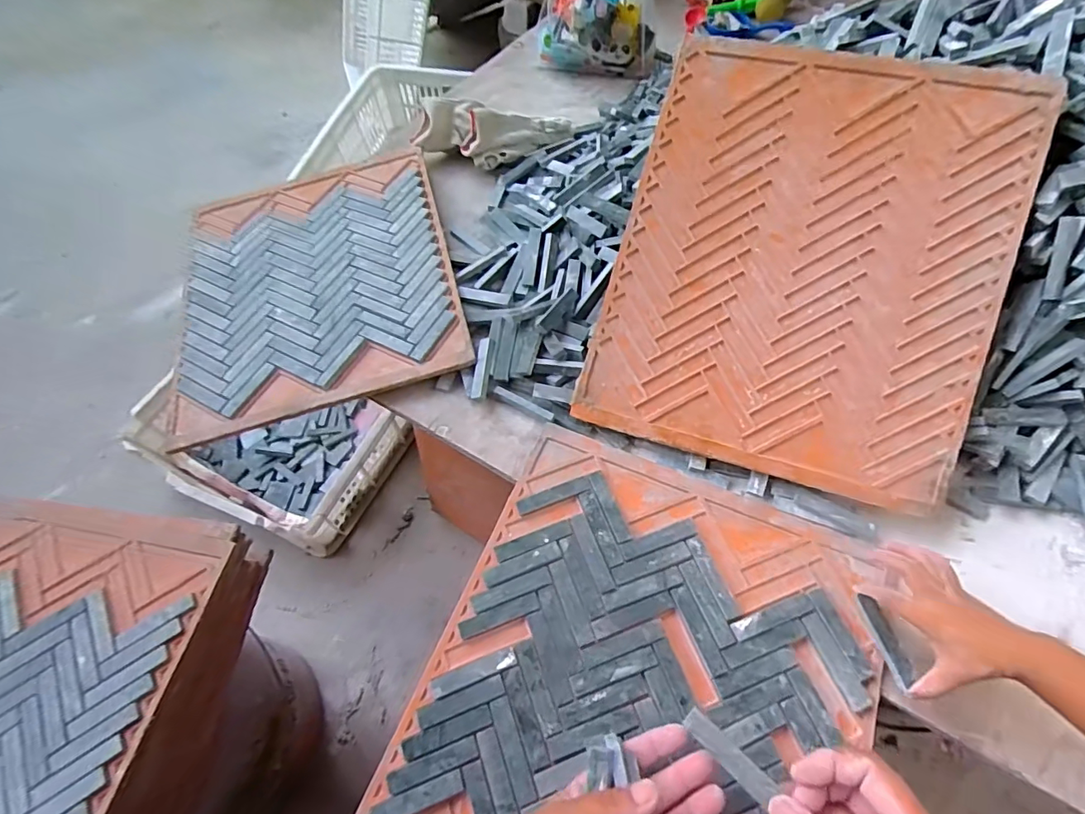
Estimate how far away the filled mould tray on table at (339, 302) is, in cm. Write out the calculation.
Endpoints: (172, 383), (461, 302)
True size ≈ 34.3 cm
Size in the image = sqrt((461 - 172)^2 + (383 - 302)^2) = 300 px
Focal length ≈ 520 px
Depth = focal length * true size / size in the image = 520 * 34.3 / 300 = 59.5 cm
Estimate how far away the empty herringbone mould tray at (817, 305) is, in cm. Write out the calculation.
Endpoints: (883, 56), (760, 473)
True size ≈ 37.8 cm
Size in the image = sqrt((883 - 760)^2 + (473 - 56)^2) = 435 px
Depth = focal length * true size / size in the image = 520 * 37.8 / 435 = 45.2 cm
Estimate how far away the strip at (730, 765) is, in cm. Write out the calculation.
Endpoints: (687, 714), (772, 799)
True size ≈ 6.8 cm
Size in the image = sqrt((772 - 687)^2 + (799 - 714)^2) = 120 px
Depth = focal length * true size / size in the image = 520 * 6.8 / 120 = 29.5 cm
